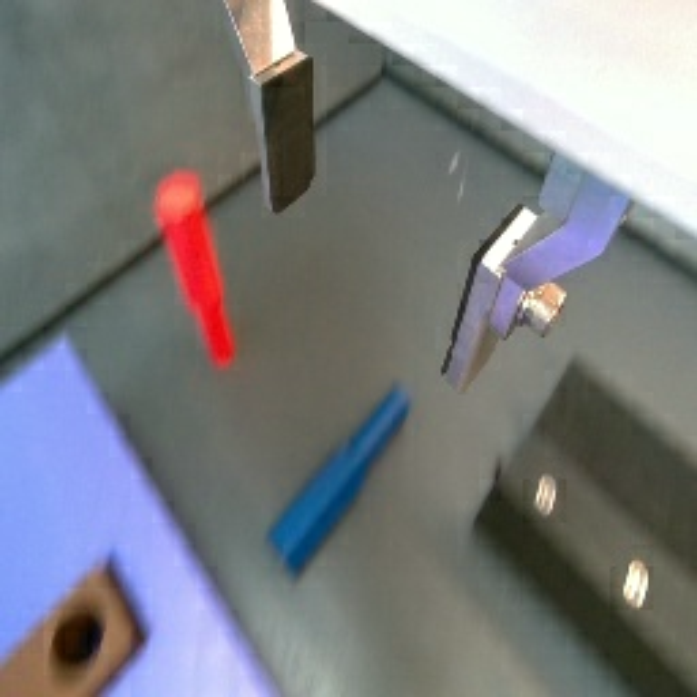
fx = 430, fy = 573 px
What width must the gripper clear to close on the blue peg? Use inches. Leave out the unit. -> 0.8
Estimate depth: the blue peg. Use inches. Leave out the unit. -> 9.0
